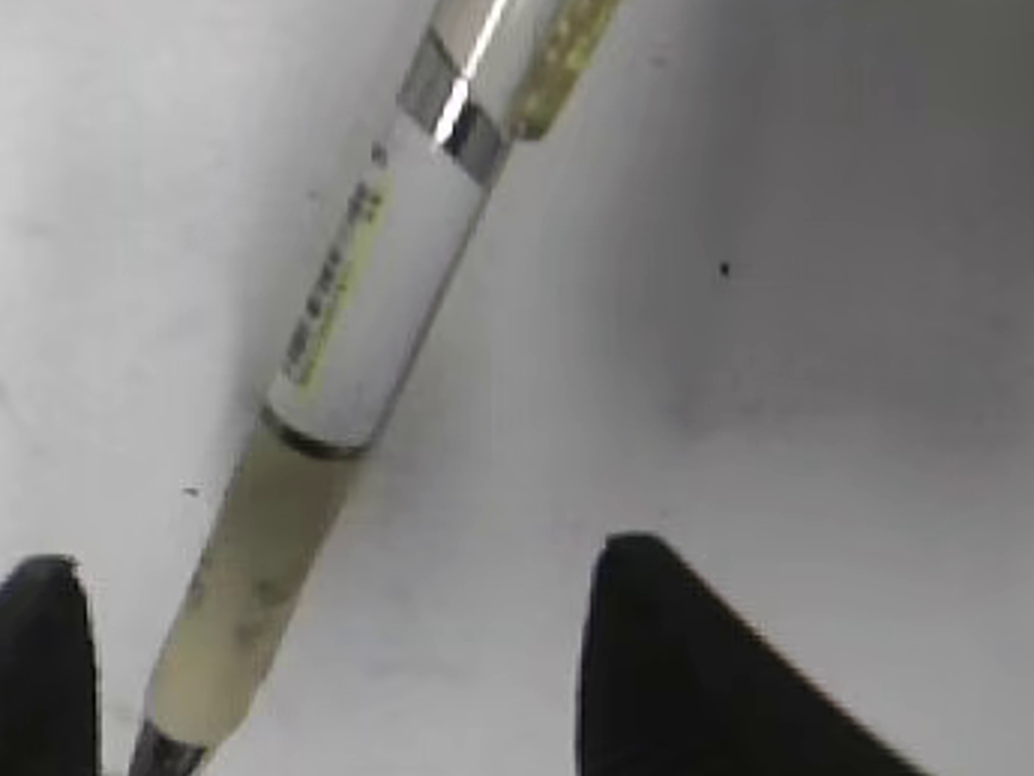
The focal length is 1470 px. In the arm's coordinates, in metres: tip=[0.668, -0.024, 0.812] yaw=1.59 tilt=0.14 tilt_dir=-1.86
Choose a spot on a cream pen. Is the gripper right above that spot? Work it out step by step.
Cream pen: at (439, 256)
Where the gripper would land: (378, 471)
Error right in the picture: about 0.005 m
Error up in the picture: about 0.023 m
Picture right, in the arm's axes = (cos(yaw), sin(yaw)) = (cos(1.59), sin(1.59)) = (-0.019, 1.000)
Picture up, in the arm's axes = (-sin(yaw), cos(yaw)) = (-1.000, -0.019)
Move = error right * picture right + error up * picture up = 0.005 * (-0.019, 1.000) + 0.023 * (-1.000, -0.019) = (-0.023, 0.005) m
Target = tip + move = (0.668, -0.024) + (-0.023, 0.005) = (0.645, -0.019) m
Distance to move = sqrt((-0.023)^2 + 0.005^2) = 0.024 m
Lined up (within 0.02 m)? 0.024 >= 0.02, so no
